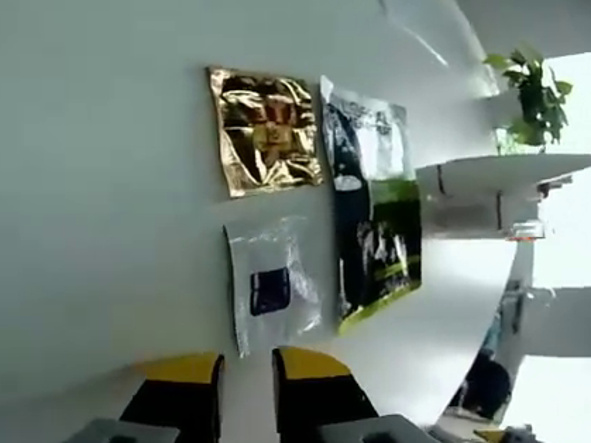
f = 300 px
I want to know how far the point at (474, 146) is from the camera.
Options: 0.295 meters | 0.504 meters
0.504 meters

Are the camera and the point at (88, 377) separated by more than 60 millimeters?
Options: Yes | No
Yes

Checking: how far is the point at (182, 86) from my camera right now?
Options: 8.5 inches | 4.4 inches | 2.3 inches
4.4 inches

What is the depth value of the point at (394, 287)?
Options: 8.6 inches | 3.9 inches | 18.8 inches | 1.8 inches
8.6 inches

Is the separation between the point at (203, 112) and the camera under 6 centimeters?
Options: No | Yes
No

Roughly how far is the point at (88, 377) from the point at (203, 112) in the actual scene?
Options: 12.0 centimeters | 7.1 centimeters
12.0 centimeters

